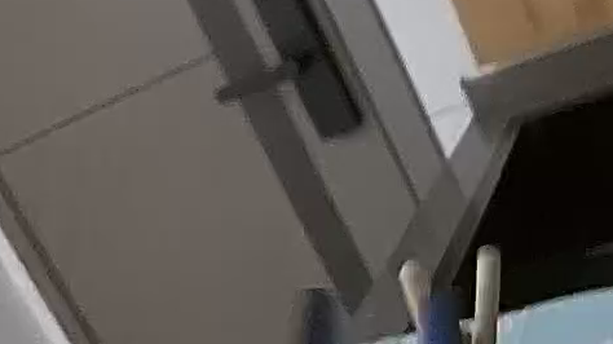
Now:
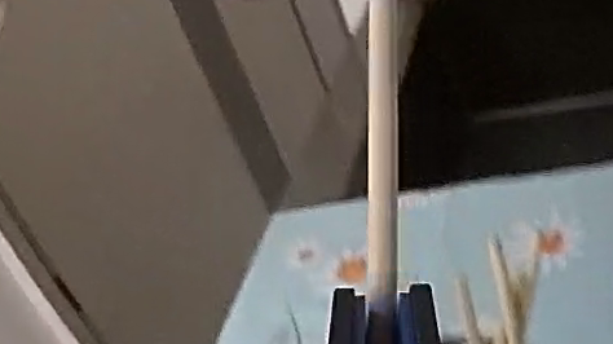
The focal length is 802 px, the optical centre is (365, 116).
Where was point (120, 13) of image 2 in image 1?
[212, 166]
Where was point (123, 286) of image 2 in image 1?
out of view
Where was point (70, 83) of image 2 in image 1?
[167, 243]
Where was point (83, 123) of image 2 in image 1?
[183, 285]
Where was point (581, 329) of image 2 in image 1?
out of view
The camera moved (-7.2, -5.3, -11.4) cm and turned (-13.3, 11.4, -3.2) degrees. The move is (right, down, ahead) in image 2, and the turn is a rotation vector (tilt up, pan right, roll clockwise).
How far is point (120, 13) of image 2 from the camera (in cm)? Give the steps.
Match in image 1: (212, 166)
Lens distortion: too large to triangulate
Depth by eye ≈ 125.0 cm
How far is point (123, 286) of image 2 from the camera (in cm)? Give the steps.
Match in image 1: out of view, so can't triangulate
Depth by eye ≈ 164.9 cm
